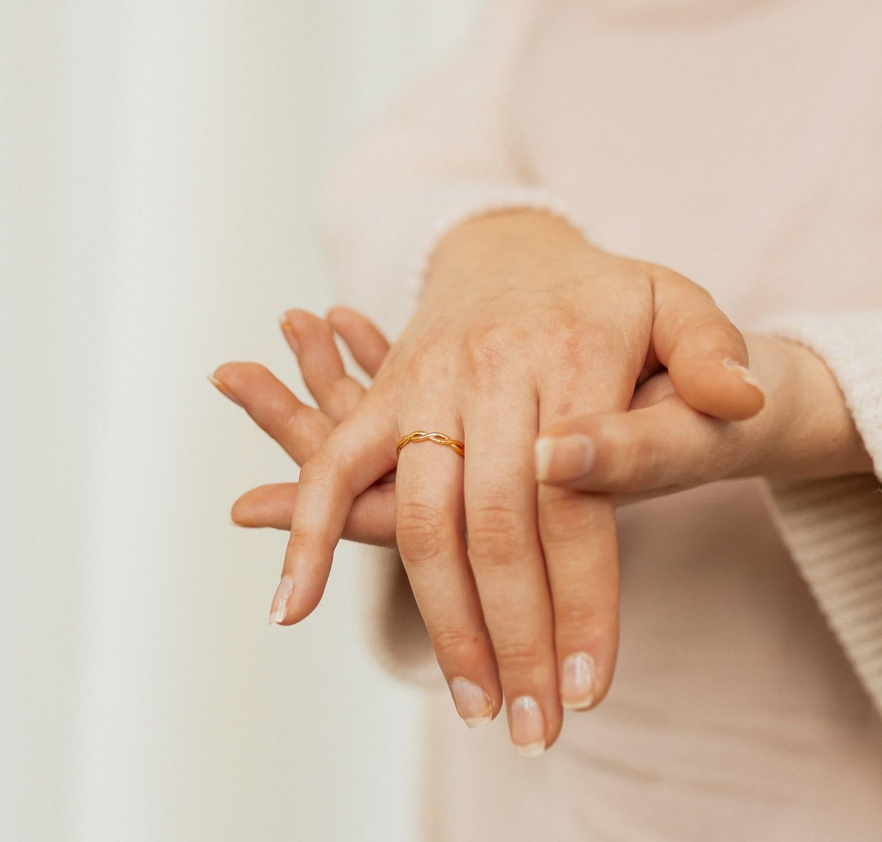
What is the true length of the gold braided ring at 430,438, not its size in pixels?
roughly 0.018 m
